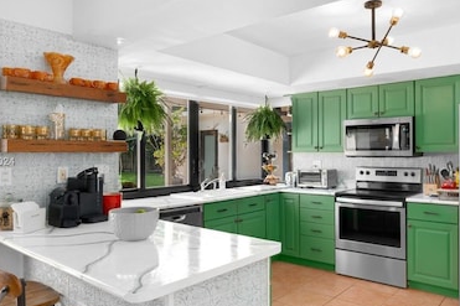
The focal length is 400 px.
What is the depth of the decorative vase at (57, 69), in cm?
249.2
